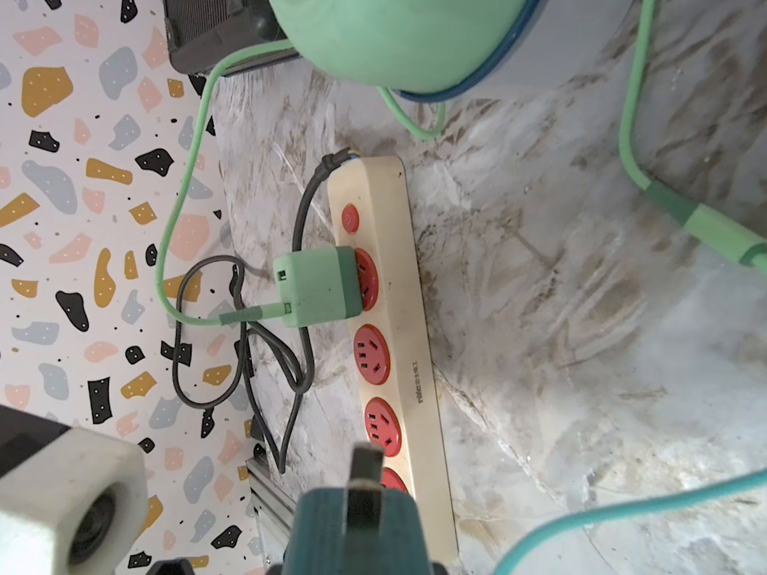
teleop here, will the green adapter at pixel <319, 287> fit between the pads at 0.033 metres open? (Y/N)
N.
